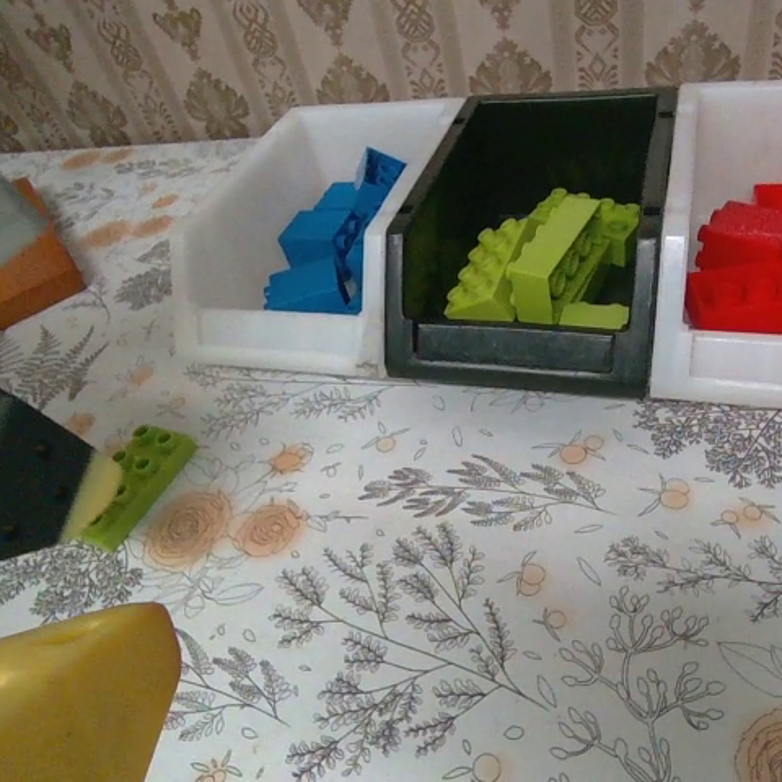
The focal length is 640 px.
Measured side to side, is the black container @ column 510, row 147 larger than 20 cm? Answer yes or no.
No
